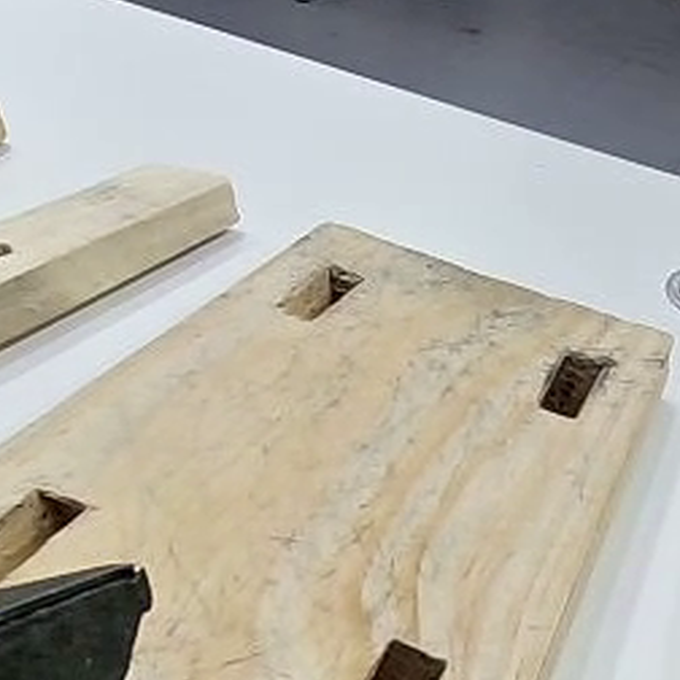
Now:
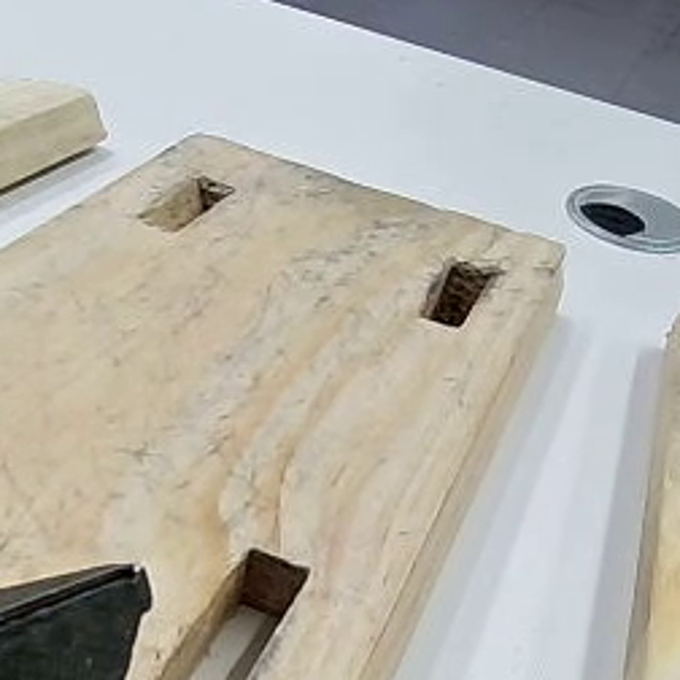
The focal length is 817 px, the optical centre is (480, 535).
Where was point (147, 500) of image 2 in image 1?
[297, 587]
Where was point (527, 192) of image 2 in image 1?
[624, 276]
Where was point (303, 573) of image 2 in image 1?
[440, 666]
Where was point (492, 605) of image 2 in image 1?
out of view
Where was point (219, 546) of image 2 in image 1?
[364, 635]
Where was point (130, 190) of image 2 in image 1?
[271, 279]
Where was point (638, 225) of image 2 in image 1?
out of view
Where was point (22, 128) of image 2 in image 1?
[169, 215]
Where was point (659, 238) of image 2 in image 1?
out of view
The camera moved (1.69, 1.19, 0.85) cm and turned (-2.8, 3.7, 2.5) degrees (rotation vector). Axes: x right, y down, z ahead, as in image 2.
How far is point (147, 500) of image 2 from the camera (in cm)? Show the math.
Match in image 1: (297, 587)
Lens distortion: small
Corrected for the turn = (297, 587) rotated by (2.8, -3.7, -2.5) degrees = (243, 557)
Parallax in x = 243 - 147 = 96 px
Pixels from centre = 243 - 480 = -237 px
Depth = (focal length * move right - pixels from centre * move ahead) / parallax = (817 * 1.69 - (-237) * 0.85) / 96 = (1380.73 - (-201.45)) / 96 = 1582.18 / 96 = 16.5 cm
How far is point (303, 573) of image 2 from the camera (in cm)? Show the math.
Match in image 1: (440, 666)
Lens distortion: small
Corrected for the turn = (440, 666) rotated by (2.8, -3.7, -2.5) degrees = (392, 629)
Parallax in x = 392 - 303 = 89 px
Pixels from centre = 392 - 480 = -88 px
Depth = (focal length * move right - pixels from centre * move ahead) / parallax = (817 * 1.69 - (-88) * 0.85) / 89 = (1380.73 - (-74.8)) / 89 = 1455.53 / 89 = 16.4 cm
